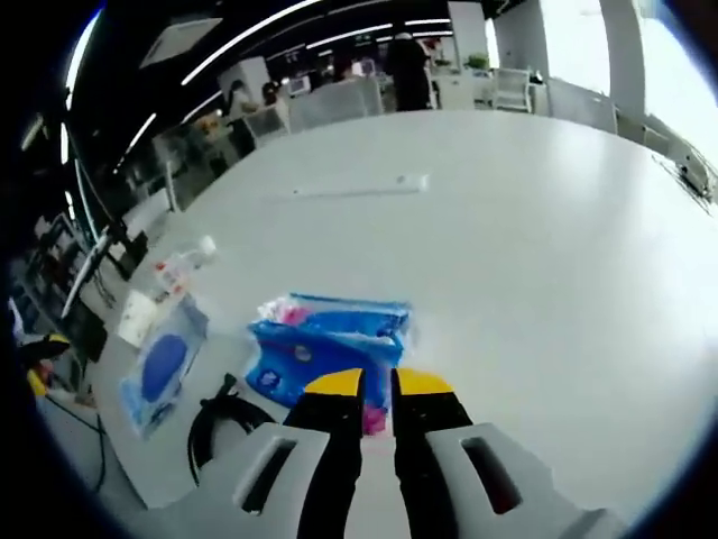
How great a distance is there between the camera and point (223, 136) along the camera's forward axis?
3133 mm

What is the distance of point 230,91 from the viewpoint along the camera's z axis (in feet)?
7.649

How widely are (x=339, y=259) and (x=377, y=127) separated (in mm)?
589

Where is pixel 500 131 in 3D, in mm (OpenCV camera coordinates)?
(352, -353, 496)

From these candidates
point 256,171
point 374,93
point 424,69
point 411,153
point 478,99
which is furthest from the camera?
point 478,99

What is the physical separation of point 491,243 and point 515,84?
119.15 inches

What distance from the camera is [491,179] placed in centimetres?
33.6

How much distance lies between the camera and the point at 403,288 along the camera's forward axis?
232 millimetres

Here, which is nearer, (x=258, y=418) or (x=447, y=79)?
(x=258, y=418)

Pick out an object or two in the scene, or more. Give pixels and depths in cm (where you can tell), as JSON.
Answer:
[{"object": "black cable", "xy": [219, 421]}, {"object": "crumpled blue wrapper", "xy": [325, 347], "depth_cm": 16.8}]

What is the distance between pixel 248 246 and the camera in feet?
1.148

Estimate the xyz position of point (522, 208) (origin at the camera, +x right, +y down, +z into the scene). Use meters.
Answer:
(0.212, -0.077, 0.275)

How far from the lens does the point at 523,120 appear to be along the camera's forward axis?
56.1cm

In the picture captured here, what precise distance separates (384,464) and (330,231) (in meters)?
0.280

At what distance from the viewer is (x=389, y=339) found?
0.163 metres

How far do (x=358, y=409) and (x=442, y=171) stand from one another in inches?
15.60

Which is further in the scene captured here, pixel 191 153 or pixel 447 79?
pixel 191 153

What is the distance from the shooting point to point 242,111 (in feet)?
8.144
